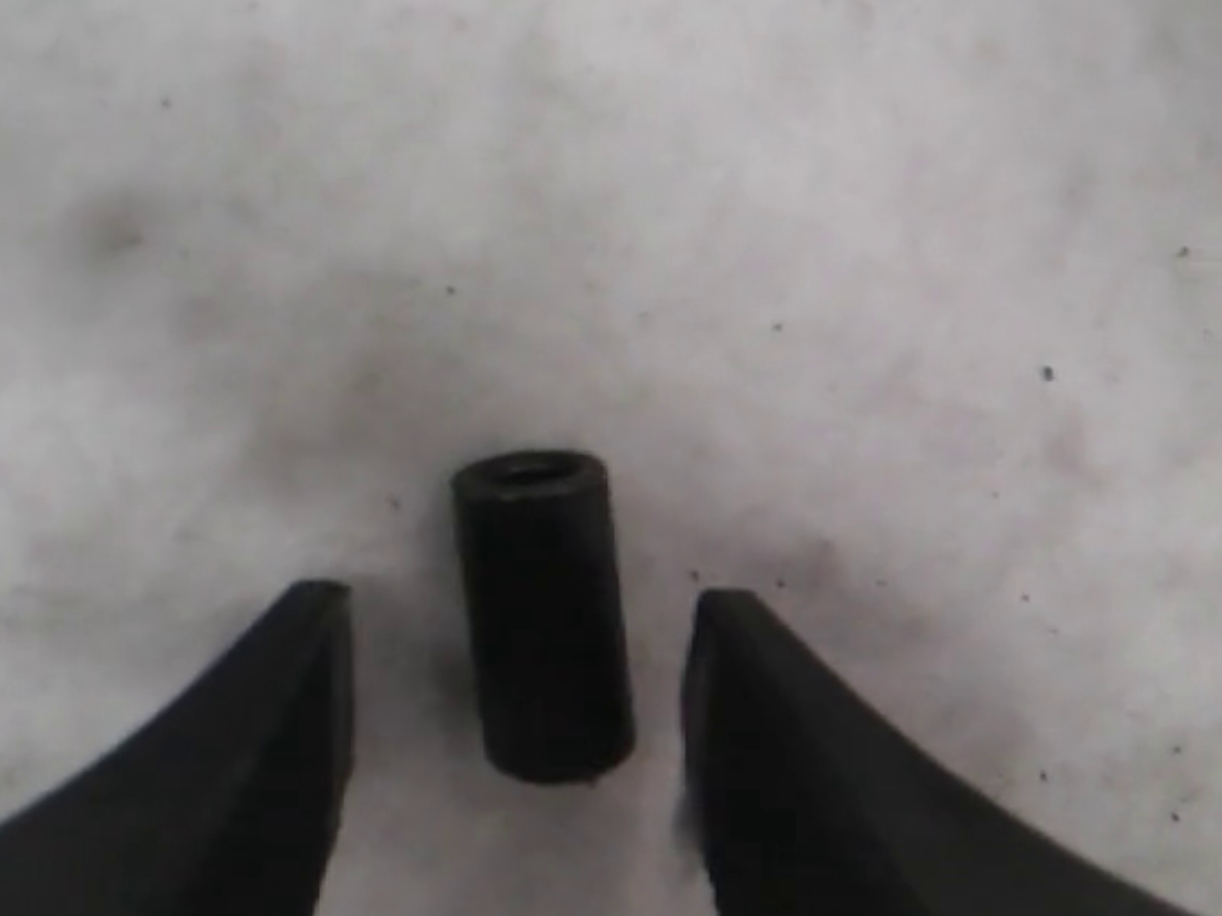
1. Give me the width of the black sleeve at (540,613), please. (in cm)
1.6
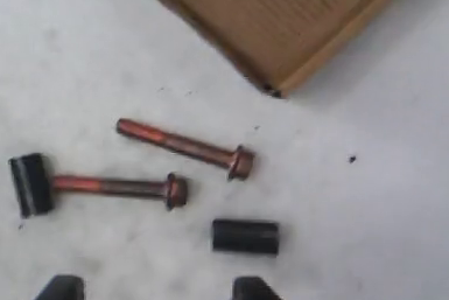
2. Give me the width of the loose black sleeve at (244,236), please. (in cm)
1.7
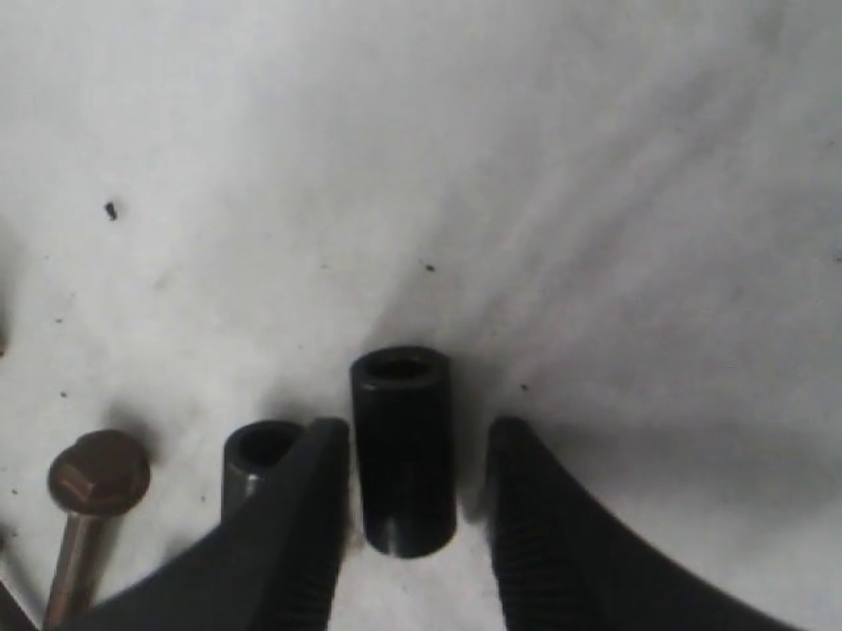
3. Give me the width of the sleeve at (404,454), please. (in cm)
1.8
